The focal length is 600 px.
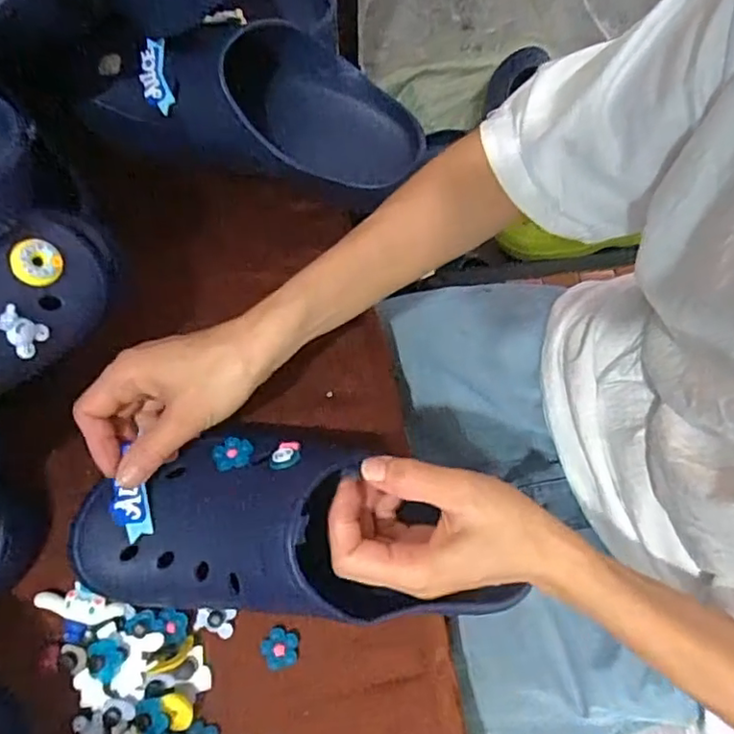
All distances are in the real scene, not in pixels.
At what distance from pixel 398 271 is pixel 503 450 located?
9.30 inches

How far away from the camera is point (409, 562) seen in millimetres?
308

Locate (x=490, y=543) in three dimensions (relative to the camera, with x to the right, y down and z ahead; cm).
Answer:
(6.4, 9.1, 30.9)

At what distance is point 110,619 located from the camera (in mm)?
392

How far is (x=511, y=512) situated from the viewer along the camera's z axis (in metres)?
0.312

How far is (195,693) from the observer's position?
0.384 meters

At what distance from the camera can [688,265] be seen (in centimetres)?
33.3

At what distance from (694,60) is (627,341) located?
234 mm

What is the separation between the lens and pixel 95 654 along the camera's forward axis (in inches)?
14.63

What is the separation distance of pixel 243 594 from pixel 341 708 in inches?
4.39

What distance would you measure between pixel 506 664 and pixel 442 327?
29.3 cm

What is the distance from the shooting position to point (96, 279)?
34.3cm

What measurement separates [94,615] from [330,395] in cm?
21.6

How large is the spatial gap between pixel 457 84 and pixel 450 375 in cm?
70.2

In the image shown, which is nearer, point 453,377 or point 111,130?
point 111,130

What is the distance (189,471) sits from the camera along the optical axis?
1.225ft

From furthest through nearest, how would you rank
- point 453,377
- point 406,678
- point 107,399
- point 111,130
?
point 453,377
point 111,130
point 406,678
point 107,399

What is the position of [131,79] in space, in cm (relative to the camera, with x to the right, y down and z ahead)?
(-18.4, -22.5, 46.8)

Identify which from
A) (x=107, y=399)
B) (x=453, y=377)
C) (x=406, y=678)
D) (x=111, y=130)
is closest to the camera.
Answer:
(x=107, y=399)

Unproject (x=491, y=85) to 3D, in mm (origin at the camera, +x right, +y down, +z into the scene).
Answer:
(217, -489, 1043)

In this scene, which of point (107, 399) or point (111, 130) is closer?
point (107, 399)

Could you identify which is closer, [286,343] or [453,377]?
[286,343]

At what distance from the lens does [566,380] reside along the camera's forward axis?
0.492 metres
